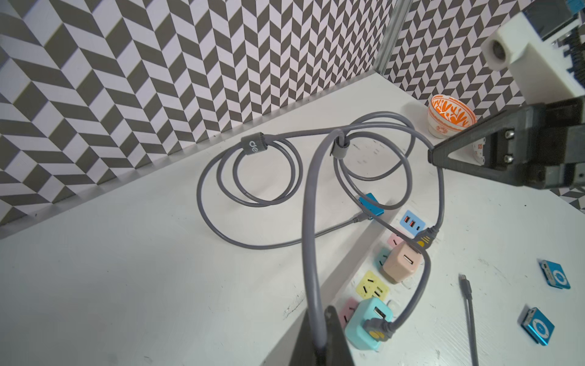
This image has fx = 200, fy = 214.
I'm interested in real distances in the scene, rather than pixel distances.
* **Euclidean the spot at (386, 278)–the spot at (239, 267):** 20.3 cm
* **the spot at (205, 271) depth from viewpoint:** 27.1 cm
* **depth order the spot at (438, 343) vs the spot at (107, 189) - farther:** the spot at (107, 189)
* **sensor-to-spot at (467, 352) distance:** 26.9 cm
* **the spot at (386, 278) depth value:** 28.8 cm
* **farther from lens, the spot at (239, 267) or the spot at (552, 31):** the spot at (239, 267)
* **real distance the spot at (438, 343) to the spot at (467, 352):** 4.1 cm
